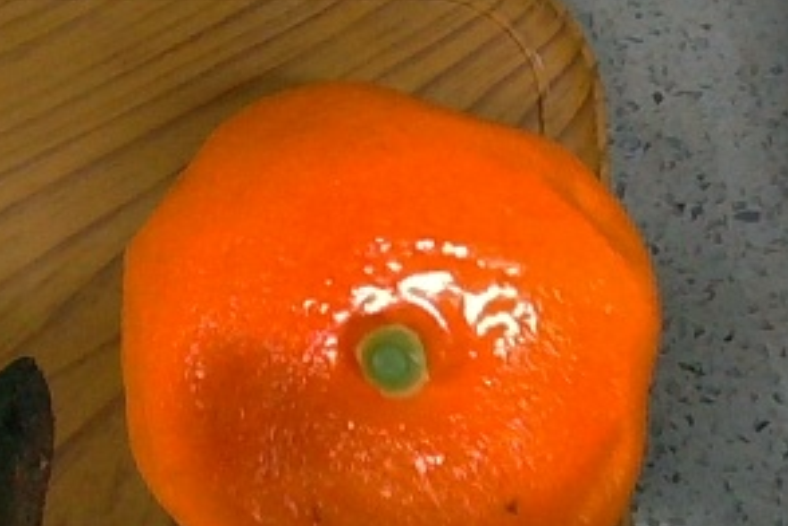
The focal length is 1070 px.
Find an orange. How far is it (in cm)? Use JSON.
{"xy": [395, 301], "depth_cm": 12.4}
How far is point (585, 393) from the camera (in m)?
0.13
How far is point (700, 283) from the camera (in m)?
0.20
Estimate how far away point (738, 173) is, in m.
0.20
